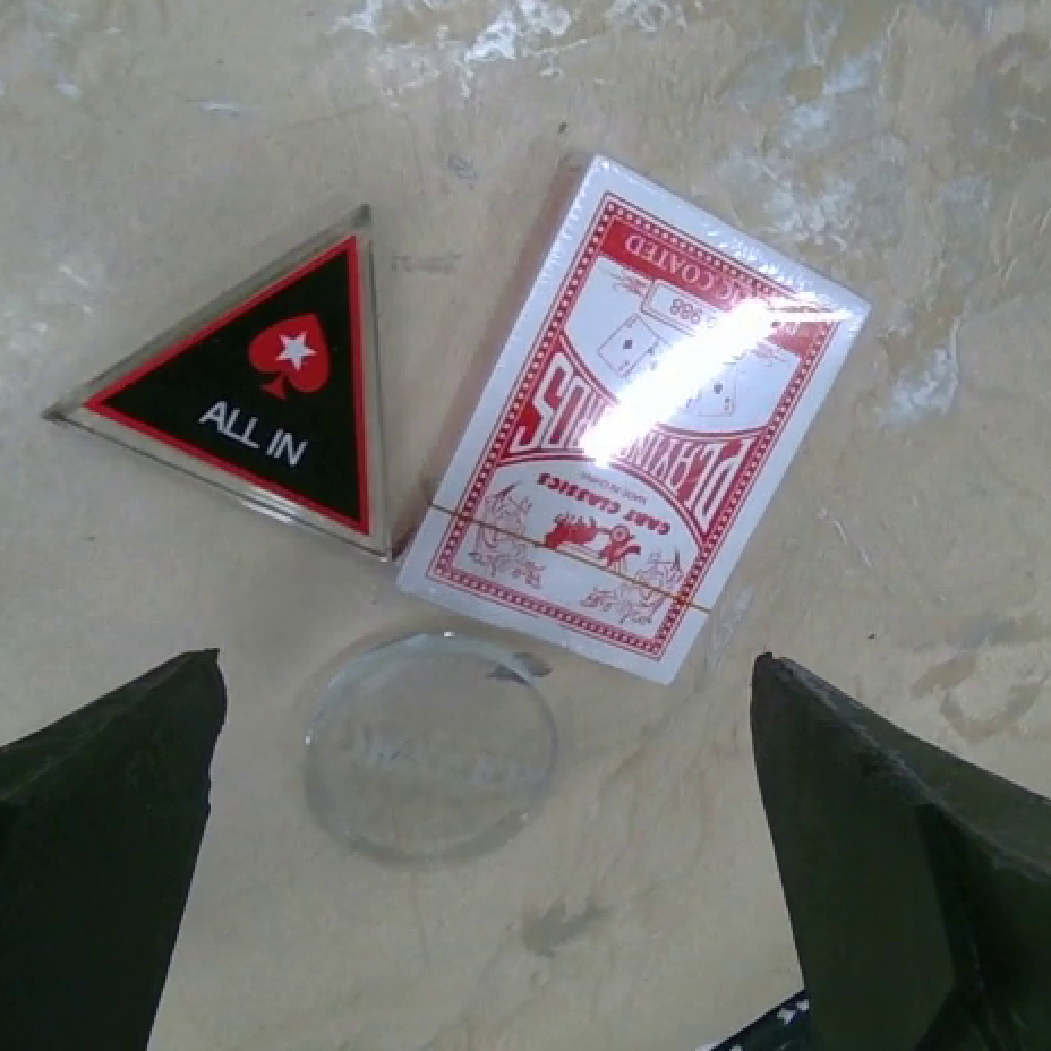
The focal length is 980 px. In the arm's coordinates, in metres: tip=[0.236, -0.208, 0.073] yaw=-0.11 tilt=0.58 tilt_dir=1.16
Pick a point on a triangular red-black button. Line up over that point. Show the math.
Triangular red-black button: pixel (238, 399)
Going straight down, the gripper lands at: (449, 572)
Offset right in the image ≈ -0.039 m
Offset up in the image ≈ 0.033 m
Image right, in the arm's axes = (cos(yaw), sin(yaw)) = (cos(-0.11), sin(-0.11)) = (0.994, -0.110)
Image up, in the arm's axes = (-sin(yaw), cos(yaw)) = (0.110, 0.994)
Move = offset right × image right + offset up × image up = -0.039 × (0.994, -0.110) + 0.033 × (0.110, 0.994) = (-0.035, 0.037) m
Goal = tip + move = (0.236, -0.208) + (-0.035, 0.037) = (0.201, -0.171) m
Distance to move = √((-0.035)² + 0.037²) = 0.051 m
Lined up before the move (within 0.02 m)? 0.051 ≥ 0.02, so no
